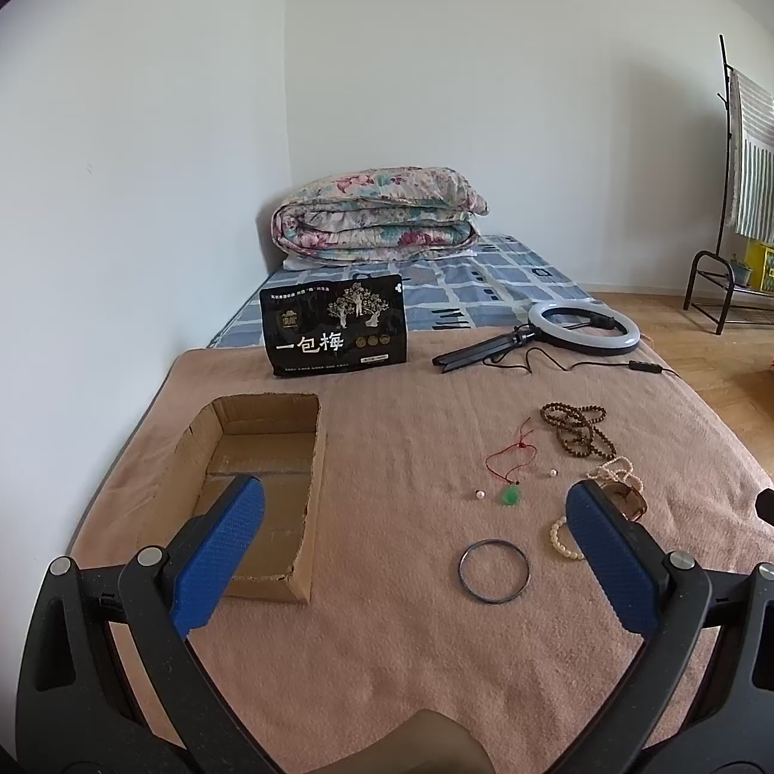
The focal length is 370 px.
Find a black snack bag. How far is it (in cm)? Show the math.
Location: (334, 327)
Edge pixels: (262, 334), (405, 318)
Size in pixels = √((405 - 262)² + (334 - 318)²) = 144 px
Physical size ≈ 23.7 cm
Depth = focal length × physical size / size in pixels = 370 × 23.7 / 144 = 60.9 cm
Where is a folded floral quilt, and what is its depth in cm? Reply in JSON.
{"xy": [377, 211], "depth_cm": 114.3}
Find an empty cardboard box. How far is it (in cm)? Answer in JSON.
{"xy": [283, 516], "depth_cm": 36.0}
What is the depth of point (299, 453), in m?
0.443
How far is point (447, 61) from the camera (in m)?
1.196
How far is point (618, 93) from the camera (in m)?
1.233
